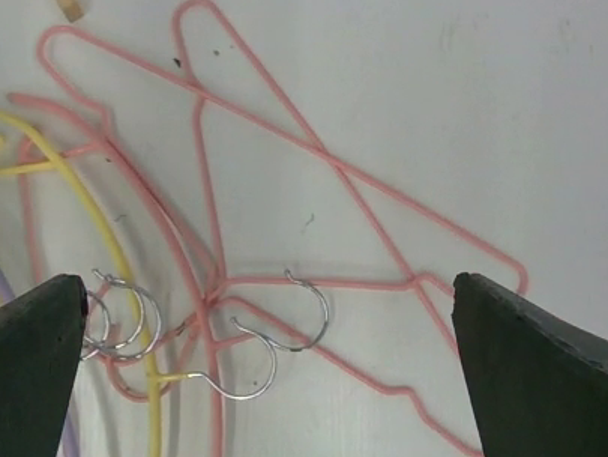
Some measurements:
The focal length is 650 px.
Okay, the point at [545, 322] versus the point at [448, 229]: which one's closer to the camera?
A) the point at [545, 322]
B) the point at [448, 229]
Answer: A) the point at [545, 322]
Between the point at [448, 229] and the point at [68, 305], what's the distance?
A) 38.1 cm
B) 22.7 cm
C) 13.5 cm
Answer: A) 38.1 cm
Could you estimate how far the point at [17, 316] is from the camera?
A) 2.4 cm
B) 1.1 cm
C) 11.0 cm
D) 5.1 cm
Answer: C) 11.0 cm
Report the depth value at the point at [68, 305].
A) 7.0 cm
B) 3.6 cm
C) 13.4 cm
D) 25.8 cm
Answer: C) 13.4 cm
